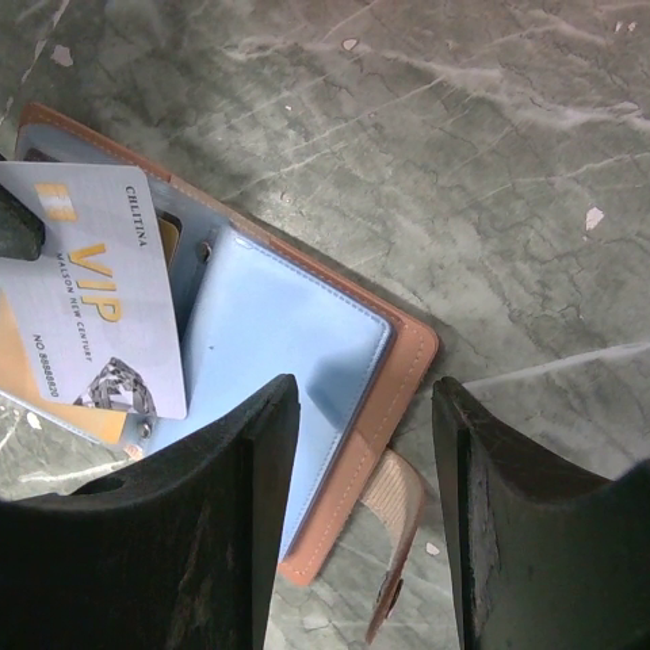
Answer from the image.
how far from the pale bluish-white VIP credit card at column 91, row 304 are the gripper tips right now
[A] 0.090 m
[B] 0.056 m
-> A
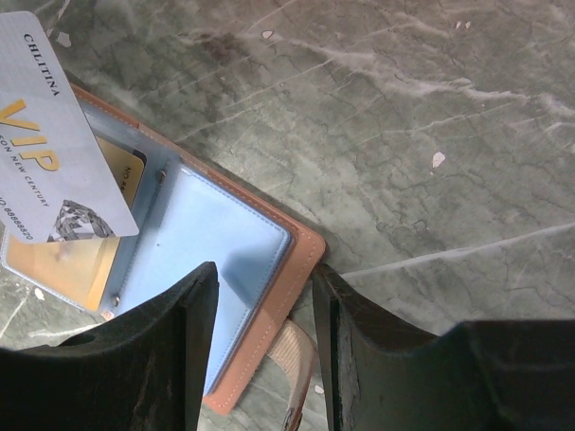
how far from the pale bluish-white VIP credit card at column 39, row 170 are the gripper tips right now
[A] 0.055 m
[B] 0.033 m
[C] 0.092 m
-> C
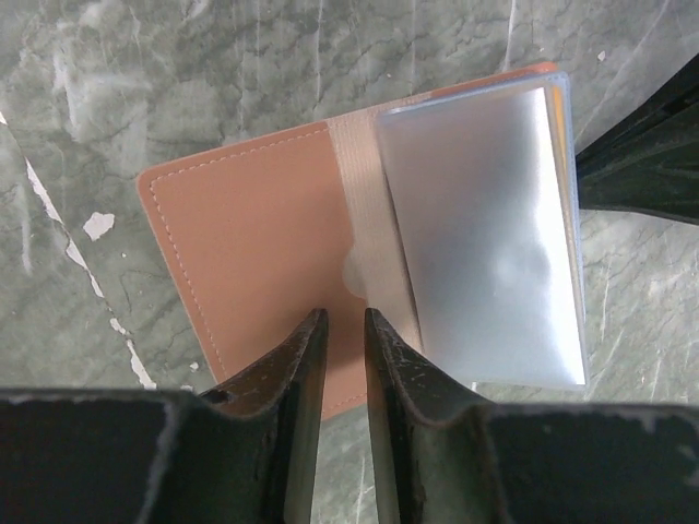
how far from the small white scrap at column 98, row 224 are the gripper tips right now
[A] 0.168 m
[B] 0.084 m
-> B
